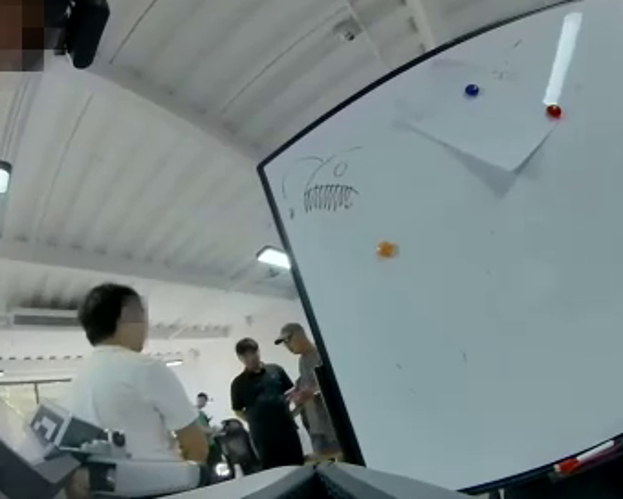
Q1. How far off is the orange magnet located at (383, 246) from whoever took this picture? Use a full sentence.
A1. The orange magnet located at (383, 246) is at a depth of 59.8 cm.

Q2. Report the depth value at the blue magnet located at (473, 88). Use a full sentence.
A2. The distance between the lens and the blue magnet located at (473, 88) is 59.1 cm.

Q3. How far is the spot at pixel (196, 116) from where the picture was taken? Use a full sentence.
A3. The spot at pixel (196, 116) appears at a camera distance of 179.7 cm.

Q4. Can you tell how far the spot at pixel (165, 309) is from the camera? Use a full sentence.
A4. The spot at pixel (165, 309) is at a depth of 383.4 cm.

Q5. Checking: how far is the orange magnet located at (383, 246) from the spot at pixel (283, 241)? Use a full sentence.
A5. The straight-line distance between the orange magnet located at (383, 246) and the spot at pixel (283, 241) is 27.0 cm.

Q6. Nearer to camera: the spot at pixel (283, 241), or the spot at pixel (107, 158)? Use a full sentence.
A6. Depth-wise, of the spot at pixel (283, 241) and the spot at pixel (107, 158), the nearer is the spot at pixel (283, 241).

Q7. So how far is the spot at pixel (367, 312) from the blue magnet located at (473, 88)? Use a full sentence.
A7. The real-world distance between the spot at pixel (367, 312) and the blue magnet located at (473, 88) is approximately 59.3 cm.

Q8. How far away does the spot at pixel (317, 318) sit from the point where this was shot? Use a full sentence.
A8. The spot at pixel (317, 318) has a depth from the camera of 62.5 cm.

